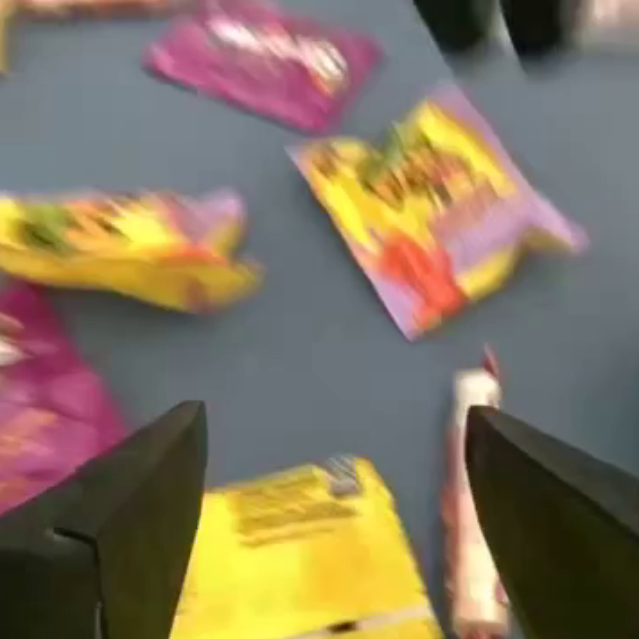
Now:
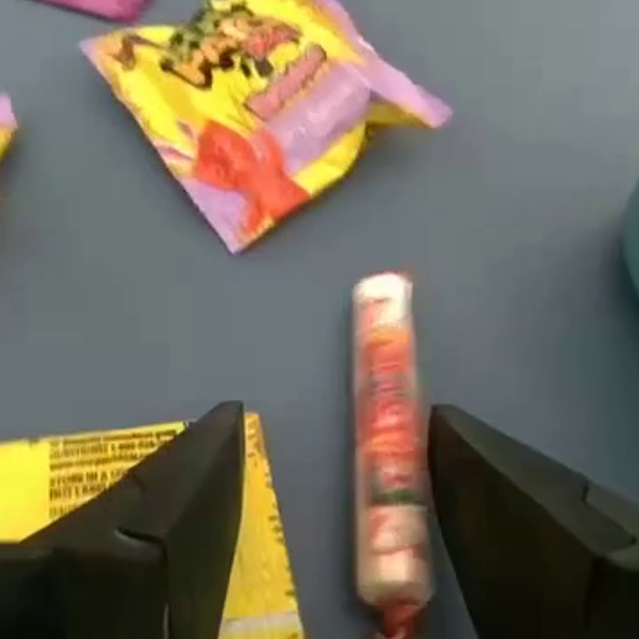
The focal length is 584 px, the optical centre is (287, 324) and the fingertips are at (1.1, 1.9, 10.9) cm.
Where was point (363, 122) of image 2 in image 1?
[517, 244]
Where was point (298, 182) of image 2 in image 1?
[462, 288]
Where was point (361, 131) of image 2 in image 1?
[515, 252]
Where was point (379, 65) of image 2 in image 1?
[533, 198]
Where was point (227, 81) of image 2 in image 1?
[414, 203]
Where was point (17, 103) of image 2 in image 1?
[240, 199]
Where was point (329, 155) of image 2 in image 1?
[487, 267]
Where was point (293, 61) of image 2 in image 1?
[465, 190]
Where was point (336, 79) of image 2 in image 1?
[498, 207]
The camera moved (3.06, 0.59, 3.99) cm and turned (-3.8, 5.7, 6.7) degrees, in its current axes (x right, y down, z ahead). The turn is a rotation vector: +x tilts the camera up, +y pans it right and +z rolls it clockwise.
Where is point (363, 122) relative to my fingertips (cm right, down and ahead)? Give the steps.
In image 1: (517, 244)
Lens distortion: small
Corrected for the turn = (517, 244) rotated by (3.8, -5.7, -6.7) degrees = (442, 185)
Disparity in x = 442 - 363 = 79 px
Pixels from centre = 442 - 287 = 155 px
Depth = (focal length · move right - pixels from centre · move ahead) / disparity = (584 · 3.06 - 155 · 3.99) / 79 = (1787.04 - 618.45) / 79 = 1168.59 / 79 = 14.8 cm
Right of the camera = (x - centre x) · depth / focal length = (363 - 287) · 14.8 / 584 = 1.9 cm
Down from the camera = (y - centre y) · depth / focal length = (122 - 324) · 14.8 / 584 = -5.1 cm
From the fingertips = (right, down, depth) - fingertips = (1.9, -5.1, 14.8) - (1.1, 1.9, 10.9) = (0.8, -7.0, 3.9) cm
Would the fingertips close on that exact spot? no
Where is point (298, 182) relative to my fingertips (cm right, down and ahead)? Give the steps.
In image 1: (462, 288)
Lens distortion: small
Corrected for the turn = (462, 288) rotated by (3.8, -5.7, -6.7) degrees = (394, 234)
Disparity in x = 394 - 298 = 96 px
Pixels from centre = 394 - 287 = 107 px
Depth = (focal length · move right - pixels from centre · move ahead) / disparity = (584 · 3.06 - 107 · 3.99) / 96 = (1787.04 - 426.93) / 96 = 1360.11 / 96 = 14.2 cm
Right of the camera = (x - centre x) · depth / focal length = (298 - 287) · 14.2 / 584 = 0.3 cm
Down from the camera = (y - centre y) · depth / focal length = (182 - 324) · 14.2 / 584 = -3.5 cm
From the fingertips = (right, down, depth) - fingertips = (0.3, -3.5, 14.2) - (1.1, 1.9, 10.9) = (-0.8, -5.4, 3.3) cm
Would the fingertips close on that exact spot? no
